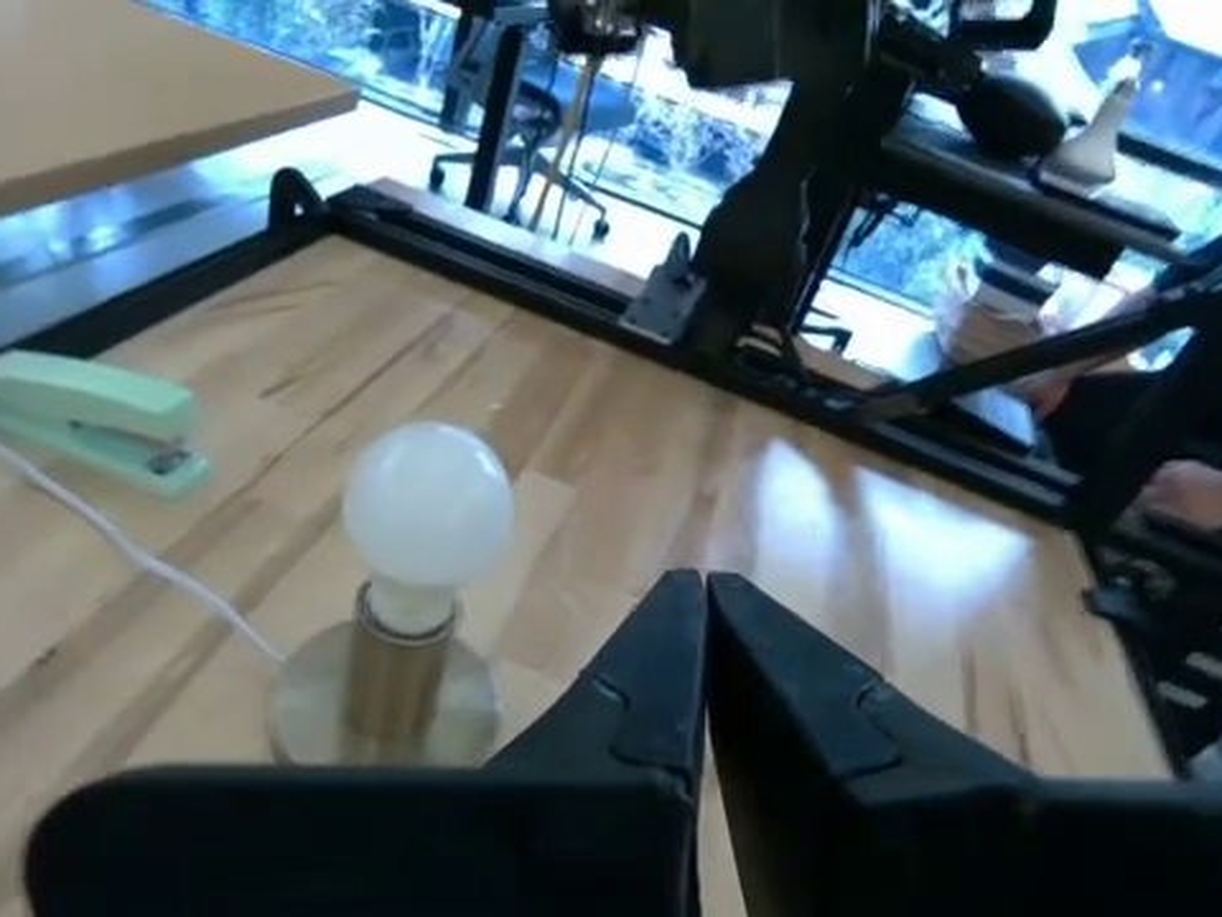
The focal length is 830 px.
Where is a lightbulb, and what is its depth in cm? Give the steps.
Location: (428, 508)
Endpoints: (403, 426), (455, 594)
Apparent size = sqrt((455 - 403)**2 + (594 - 426)**2) = 176 px
Actual size ~ 6.1 cm
Distance = focal length * actual size / apparent size = 830 * 6.1 / 176 = 28.8 cm
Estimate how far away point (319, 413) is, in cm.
53.8
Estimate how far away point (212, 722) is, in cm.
34.4
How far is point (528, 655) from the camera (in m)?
0.42
